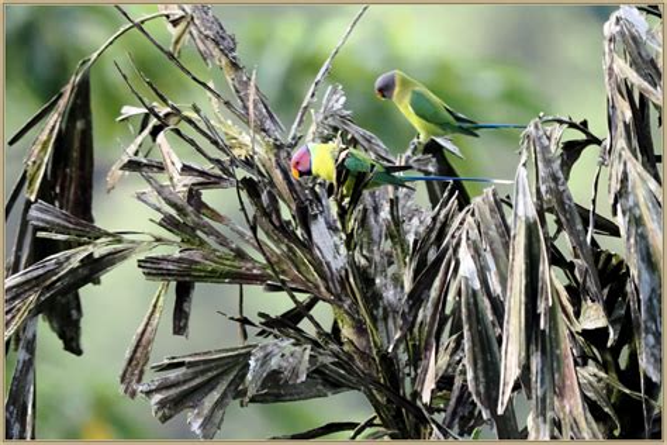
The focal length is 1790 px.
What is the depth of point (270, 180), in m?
2.595
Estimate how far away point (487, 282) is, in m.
2.375
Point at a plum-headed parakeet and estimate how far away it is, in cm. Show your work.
Location: (359, 165)
Endpoints: (291, 159), (508, 182)
Apparent size = √((508 − 291)² + (182 − 159)²) = 218 px
Physical size ≈ 31.9 cm
Distance from the camera = focal length × physical size / apparent size = 1790 × 31.9 / 218 = 261.9 cm
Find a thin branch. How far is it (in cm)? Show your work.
Location: (320, 80)
Endpoints: (287, 147), (365, 6)
Apparent size = √((365 − 287)² + (147 − 6)²) = 161 px
Physical size ≈ 24.2 cm
Distance from the camera = focal length × physical size / apparent size = 1790 × 24.2 / 161 = 269.1 cm
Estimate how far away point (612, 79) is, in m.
2.496
